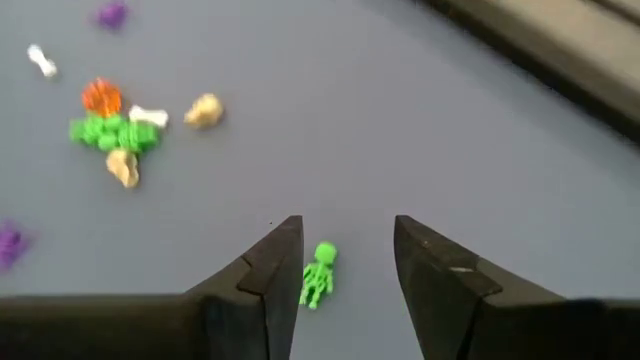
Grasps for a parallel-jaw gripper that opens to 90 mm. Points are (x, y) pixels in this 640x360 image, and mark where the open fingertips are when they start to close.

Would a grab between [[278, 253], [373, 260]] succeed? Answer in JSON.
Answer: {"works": true}

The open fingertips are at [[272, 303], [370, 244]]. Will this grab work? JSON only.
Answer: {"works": false, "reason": "slips"}

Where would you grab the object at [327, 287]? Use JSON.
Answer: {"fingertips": [[273, 246], [376, 297]]}

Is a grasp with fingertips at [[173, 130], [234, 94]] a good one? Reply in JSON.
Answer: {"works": true}

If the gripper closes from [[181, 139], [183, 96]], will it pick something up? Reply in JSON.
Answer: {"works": false, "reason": "slips"}

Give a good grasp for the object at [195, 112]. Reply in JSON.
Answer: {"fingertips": [[206, 91], [206, 138]]}

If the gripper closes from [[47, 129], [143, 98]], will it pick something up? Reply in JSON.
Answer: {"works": false, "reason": "slips"}

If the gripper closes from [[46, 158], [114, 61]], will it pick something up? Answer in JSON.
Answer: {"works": false, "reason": "slips"}

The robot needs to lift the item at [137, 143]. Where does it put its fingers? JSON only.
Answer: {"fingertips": [[112, 77], [118, 199]]}

